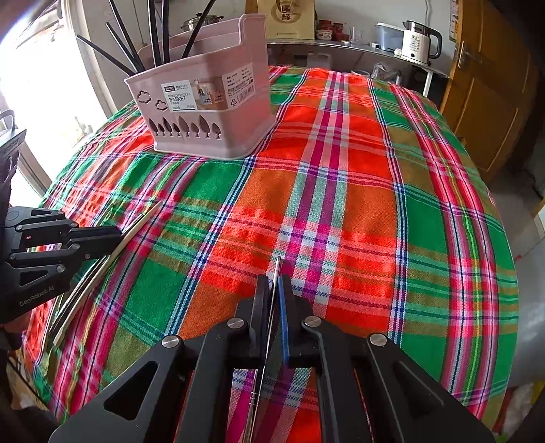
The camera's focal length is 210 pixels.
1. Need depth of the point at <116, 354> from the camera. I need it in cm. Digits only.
10.3
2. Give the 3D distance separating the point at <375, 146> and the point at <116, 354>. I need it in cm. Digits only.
30.7
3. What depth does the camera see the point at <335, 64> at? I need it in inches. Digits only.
40.2
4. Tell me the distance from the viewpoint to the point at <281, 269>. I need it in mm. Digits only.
133
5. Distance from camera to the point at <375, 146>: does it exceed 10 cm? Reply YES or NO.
YES
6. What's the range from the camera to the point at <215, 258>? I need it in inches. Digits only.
5.5
